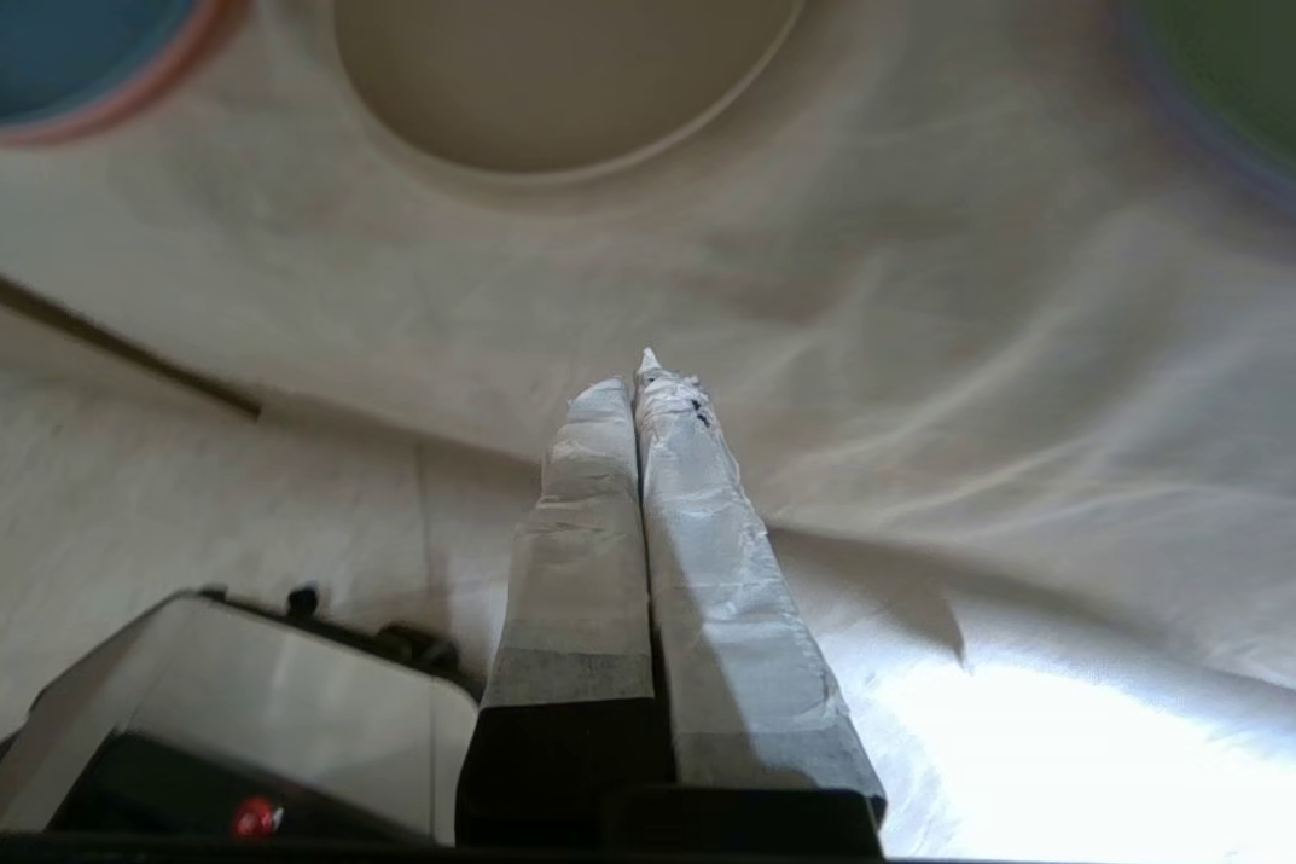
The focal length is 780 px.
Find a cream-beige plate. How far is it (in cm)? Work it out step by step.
Location: (556, 85)
Edge pixels: (355, 92), (742, 92)
Apparent size = 742 - 355 = 387 px
Real size ≈ 15.5 cm
Distance from the camera = focal length × real size / apparent size = 780 × 15.5 / 387 = 31.2 cm
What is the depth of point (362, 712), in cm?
51.7
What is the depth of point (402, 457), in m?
0.812
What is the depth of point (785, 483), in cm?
37.2
